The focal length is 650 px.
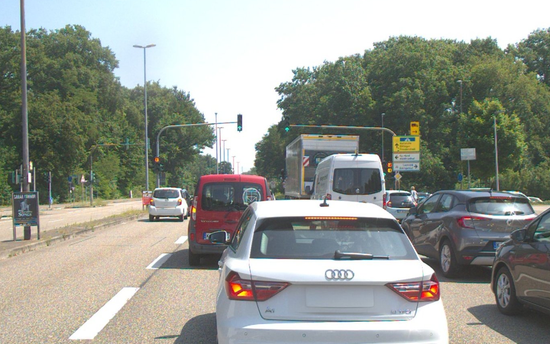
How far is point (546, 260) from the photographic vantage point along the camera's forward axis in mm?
7380

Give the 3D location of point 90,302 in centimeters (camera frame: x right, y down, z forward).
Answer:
(-250, 167, 869)

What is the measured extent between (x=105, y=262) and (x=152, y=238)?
6.56 metres

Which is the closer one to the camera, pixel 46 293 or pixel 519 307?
pixel 519 307

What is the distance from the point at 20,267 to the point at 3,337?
605cm

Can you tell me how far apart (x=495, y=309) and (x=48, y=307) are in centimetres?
582

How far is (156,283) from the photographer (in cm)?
1042

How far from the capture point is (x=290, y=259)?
179 inches

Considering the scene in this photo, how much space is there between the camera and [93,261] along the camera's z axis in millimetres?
13499

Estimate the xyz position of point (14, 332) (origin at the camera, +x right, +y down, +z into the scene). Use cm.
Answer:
(-277, 163, 683)

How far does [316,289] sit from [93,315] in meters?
4.18

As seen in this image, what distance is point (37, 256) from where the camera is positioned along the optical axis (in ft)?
47.1

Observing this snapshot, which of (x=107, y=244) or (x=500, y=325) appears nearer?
(x=500, y=325)

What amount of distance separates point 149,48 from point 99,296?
35079mm

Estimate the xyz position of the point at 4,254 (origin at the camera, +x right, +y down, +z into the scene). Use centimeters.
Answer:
(-572, 166, 1360)

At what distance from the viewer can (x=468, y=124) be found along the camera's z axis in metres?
49.2

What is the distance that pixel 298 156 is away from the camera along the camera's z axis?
30.1 metres

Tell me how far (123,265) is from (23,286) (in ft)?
9.84

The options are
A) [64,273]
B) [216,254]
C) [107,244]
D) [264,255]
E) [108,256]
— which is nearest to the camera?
[264,255]

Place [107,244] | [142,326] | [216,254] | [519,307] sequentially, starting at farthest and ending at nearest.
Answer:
1. [107,244]
2. [216,254]
3. [519,307]
4. [142,326]

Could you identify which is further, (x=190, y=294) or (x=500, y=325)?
(x=190, y=294)

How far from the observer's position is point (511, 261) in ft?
27.9

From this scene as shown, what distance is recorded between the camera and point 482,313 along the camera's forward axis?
841 cm
